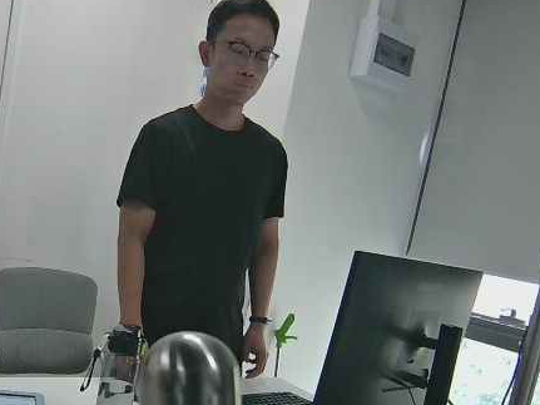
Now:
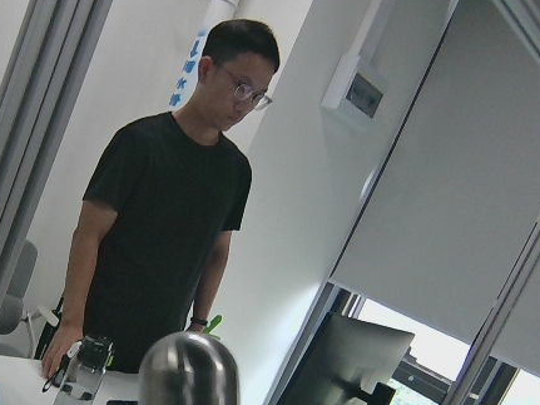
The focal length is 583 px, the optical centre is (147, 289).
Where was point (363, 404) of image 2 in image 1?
[433, 352]
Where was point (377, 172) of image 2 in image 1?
[432, 132]
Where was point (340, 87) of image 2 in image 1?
[365, 52]
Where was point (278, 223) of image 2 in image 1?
[335, 207]
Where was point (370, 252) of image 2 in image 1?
[444, 217]
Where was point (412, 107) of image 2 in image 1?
[454, 57]
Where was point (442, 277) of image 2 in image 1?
[530, 224]
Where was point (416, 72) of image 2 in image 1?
[448, 21]
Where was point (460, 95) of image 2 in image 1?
[502, 32]
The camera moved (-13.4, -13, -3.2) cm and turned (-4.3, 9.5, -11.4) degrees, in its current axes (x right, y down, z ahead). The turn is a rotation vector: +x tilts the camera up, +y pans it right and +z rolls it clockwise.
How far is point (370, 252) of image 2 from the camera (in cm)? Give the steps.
Same point in image 1: (444, 217)
Lens distortion: small
With the camera's turn undone = (444, 217) rotated by (4.3, -9.5, 11.4) degrees = (345, 226)
Disparity in y = 226 - 252 = -26 px
Pixels from centre = 226 - 289 = -63 px
Depth = (focal length × move down - pixels from centre × move ahead) / disparity = (583 × (-13) - (-63) × (-3.2)) / (-26) = (-7579 - 201.6) / (-26) = -7780.6 / (-26) = 299.3 cm
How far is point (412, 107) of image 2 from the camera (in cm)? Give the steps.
Same point in image 1: (454, 57)
Lens distortion: small
With the camera's turn undone = (454, 57) rotated by (4.3, -9.5, 11.4) degrees = (387, 79)
Disparity in y = 79 - 107 = -28 px
Pixels from centre = 79 - 289 = -210 px
Depth = (focal length × move down - pixels from centre × move ahead) / disparity = (583 × (-13) - (-210) × (-3.2)) / (-28) = (-7579 - 672) / (-28) = -8251 / (-28) = 294.7 cm
